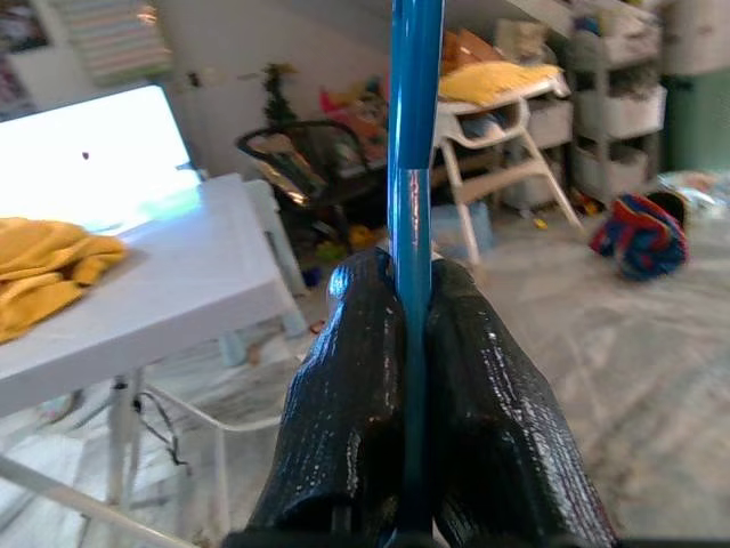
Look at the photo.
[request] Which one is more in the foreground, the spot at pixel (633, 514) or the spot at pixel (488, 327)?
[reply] spot at pixel (488, 327)
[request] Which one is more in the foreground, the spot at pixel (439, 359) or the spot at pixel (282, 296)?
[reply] spot at pixel (439, 359)
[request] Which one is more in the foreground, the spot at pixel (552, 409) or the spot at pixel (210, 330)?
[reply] spot at pixel (552, 409)
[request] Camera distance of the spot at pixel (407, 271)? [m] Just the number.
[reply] 0.084
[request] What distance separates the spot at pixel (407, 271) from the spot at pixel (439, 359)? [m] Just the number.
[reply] 0.021
